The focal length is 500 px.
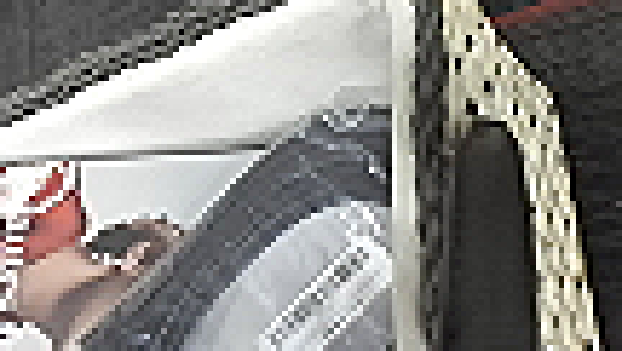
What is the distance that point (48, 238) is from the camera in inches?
12.35

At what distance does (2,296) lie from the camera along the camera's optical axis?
319mm

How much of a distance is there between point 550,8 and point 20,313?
37.1 cm

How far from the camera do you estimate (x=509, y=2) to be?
314mm

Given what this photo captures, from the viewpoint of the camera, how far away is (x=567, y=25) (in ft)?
0.960

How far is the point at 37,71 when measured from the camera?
69.1 centimetres

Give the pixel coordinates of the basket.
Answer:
[498,112]

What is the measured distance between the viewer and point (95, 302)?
303mm

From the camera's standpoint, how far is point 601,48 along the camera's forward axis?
11.04 inches

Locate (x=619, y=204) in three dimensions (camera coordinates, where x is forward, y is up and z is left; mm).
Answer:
(275, -17, -176)

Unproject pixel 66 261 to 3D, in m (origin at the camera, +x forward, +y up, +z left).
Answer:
(0.310, -0.050, 0.143)

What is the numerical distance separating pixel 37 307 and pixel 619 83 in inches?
14.35

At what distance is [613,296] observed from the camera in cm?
27.7

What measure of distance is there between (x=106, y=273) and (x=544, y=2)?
312 millimetres

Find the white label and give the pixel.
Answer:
(325, 296)
